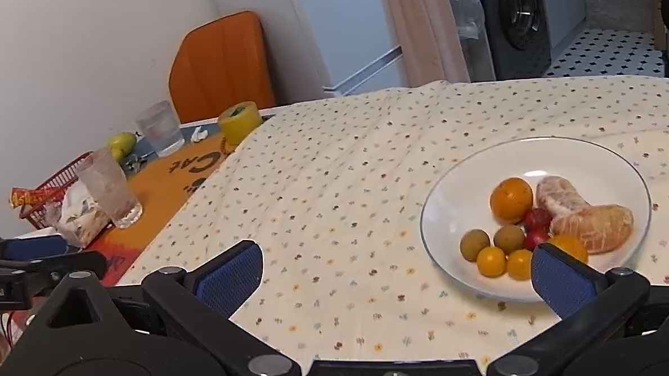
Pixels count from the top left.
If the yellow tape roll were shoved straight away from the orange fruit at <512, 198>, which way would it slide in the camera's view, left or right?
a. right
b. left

b.

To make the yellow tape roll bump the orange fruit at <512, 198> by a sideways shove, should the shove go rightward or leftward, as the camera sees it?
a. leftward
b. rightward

b.

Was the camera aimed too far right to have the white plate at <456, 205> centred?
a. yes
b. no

b.

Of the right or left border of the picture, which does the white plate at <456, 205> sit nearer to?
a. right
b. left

a.

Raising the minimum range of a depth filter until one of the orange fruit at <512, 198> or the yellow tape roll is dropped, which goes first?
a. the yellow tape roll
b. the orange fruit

b.

